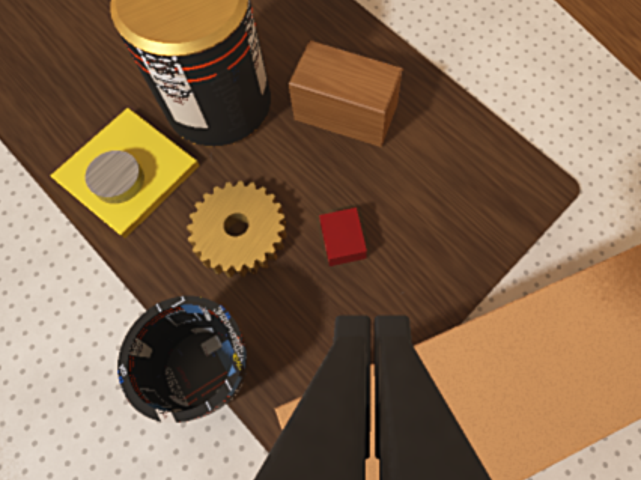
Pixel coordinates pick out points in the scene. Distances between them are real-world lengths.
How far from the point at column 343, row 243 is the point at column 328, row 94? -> about 9.5 cm
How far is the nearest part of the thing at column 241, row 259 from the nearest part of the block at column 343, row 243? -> about 2.2 cm
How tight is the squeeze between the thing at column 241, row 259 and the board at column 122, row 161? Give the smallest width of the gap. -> about 2.5 cm
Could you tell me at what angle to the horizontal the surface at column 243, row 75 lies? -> about 90 deg
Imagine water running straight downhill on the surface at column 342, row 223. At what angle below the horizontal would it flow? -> about 0 deg
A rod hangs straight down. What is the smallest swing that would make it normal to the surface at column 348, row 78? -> about 0 deg
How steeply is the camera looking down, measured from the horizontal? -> about 71 deg
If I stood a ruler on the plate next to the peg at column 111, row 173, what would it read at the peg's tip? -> about 1.1 cm
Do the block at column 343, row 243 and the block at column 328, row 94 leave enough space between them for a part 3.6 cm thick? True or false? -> true
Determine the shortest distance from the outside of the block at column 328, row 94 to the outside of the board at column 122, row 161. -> about 7.3 cm
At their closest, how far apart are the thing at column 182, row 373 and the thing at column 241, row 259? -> about 2.8 cm
